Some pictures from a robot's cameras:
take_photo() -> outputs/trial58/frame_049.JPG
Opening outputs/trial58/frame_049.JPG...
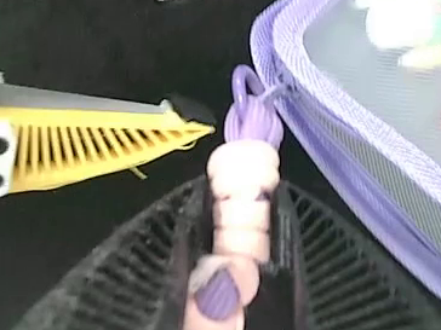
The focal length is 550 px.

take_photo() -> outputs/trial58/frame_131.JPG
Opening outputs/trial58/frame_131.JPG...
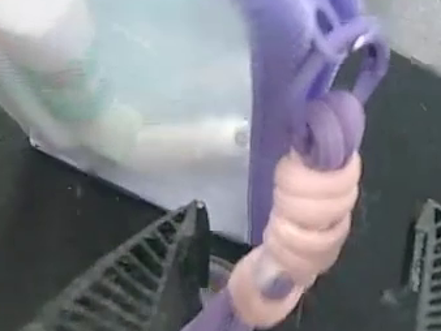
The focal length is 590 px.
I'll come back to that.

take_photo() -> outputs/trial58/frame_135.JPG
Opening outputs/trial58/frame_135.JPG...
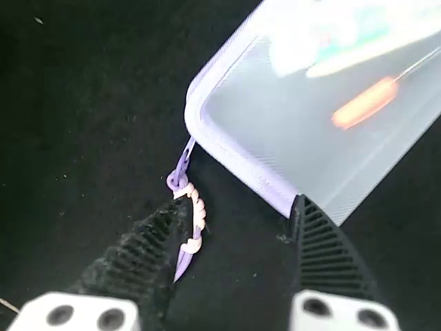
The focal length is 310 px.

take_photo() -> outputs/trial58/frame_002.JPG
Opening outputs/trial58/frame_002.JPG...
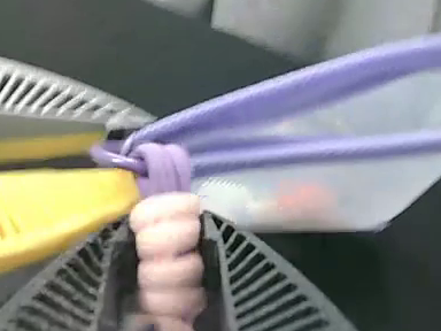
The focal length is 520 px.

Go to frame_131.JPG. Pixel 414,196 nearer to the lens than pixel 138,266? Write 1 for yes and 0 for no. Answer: 0
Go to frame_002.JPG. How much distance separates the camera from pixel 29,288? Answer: 0.099 metres
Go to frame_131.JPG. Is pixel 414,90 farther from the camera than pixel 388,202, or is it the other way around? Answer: Pixel 414,90
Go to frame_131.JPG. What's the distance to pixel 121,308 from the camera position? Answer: 0.099 metres
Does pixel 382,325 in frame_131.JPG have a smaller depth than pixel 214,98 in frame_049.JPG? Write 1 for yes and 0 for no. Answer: 1
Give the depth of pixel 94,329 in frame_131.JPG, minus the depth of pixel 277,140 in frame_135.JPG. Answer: -0.107 metres
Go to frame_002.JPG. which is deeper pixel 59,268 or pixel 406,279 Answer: Pixel 406,279
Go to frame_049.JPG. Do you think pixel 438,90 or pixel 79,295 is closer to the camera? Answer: Pixel 79,295
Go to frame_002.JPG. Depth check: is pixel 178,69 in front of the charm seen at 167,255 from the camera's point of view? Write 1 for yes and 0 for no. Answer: 0
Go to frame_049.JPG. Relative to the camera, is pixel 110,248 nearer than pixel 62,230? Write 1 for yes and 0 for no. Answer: 1
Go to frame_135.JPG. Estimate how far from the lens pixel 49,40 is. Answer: 0.195 metres
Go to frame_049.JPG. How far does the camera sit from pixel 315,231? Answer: 0.116 metres
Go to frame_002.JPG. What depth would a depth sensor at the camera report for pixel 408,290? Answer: 0.294 metres
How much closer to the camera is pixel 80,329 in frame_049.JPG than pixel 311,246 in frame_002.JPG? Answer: 0.220 metres
